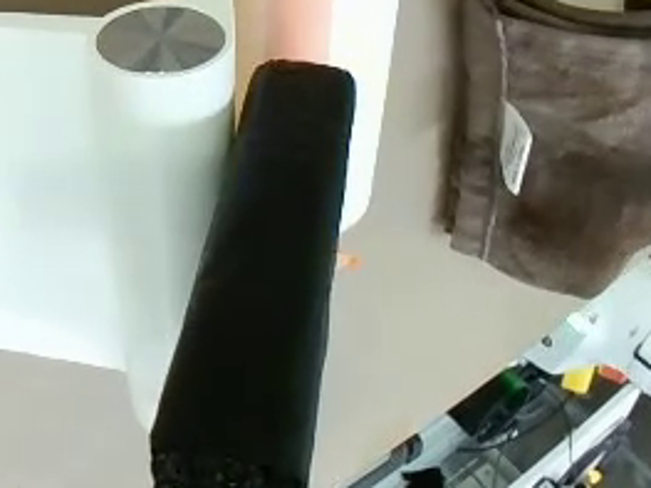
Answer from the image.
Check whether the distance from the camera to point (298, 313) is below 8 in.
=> Yes
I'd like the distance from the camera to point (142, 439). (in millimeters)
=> 377 mm
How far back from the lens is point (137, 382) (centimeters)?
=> 21 cm
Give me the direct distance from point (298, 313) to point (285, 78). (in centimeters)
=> 6 cm
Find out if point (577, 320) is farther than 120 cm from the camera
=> No
